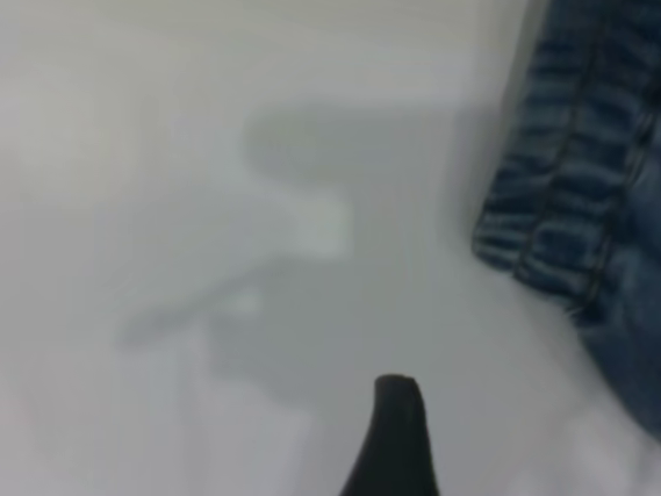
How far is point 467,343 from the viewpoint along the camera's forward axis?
0.760 ft

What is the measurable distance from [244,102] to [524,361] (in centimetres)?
12.3

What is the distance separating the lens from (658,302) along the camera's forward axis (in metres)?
0.211

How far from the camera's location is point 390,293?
23.1 centimetres

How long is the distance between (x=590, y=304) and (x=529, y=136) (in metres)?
0.053

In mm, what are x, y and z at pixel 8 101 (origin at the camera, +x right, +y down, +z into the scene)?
(-101, -46, 227)

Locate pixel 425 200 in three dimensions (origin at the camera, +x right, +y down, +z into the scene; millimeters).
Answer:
(31, -15, 231)

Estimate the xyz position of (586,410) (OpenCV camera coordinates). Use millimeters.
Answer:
(83, 53, 232)

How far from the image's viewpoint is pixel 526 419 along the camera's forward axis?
232 millimetres

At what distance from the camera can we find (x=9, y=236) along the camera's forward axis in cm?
22.8

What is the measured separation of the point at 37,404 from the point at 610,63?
0.659 ft

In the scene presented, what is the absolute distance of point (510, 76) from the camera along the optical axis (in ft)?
0.755

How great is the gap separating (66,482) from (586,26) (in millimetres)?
209

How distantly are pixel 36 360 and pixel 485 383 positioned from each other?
0.474ft

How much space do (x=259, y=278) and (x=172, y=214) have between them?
1.36 inches

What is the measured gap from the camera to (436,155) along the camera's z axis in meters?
0.230

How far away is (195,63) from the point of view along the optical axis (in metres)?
0.228

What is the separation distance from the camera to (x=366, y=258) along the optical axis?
23.1 cm
